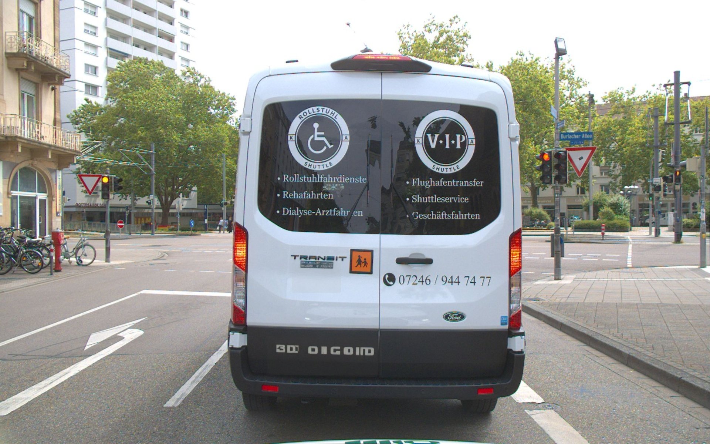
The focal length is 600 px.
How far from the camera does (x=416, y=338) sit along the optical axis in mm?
3673

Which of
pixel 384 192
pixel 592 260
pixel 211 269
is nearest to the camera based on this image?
pixel 384 192

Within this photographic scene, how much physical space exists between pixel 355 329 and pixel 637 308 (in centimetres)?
704

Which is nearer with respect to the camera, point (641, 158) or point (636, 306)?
point (636, 306)

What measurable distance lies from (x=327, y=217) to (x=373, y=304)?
60 cm

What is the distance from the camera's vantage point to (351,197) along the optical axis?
12.4 feet

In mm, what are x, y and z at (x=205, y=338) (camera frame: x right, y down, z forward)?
(-1991, 1470, 7659)

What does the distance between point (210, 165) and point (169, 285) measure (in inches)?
2443

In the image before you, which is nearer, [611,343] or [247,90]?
[247,90]

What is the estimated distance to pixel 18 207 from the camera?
88.1 feet

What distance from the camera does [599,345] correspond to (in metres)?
7.32

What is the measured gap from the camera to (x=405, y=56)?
150 inches

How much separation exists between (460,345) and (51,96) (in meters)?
31.1

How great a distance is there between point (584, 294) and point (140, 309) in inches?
318

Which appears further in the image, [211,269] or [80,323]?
[211,269]

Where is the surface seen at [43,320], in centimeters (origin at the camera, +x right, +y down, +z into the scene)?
(-516, 158, 970)

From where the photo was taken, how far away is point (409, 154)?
3846mm

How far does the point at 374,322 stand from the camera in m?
3.69

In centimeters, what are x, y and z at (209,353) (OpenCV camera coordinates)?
(-171, 145, 675)

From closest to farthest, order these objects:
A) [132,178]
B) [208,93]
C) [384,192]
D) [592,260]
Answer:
[384,192] → [592,260] → [132,178] → [208,93]

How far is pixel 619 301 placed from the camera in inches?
391

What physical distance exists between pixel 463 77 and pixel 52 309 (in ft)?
32.3

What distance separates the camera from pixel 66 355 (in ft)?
22.9
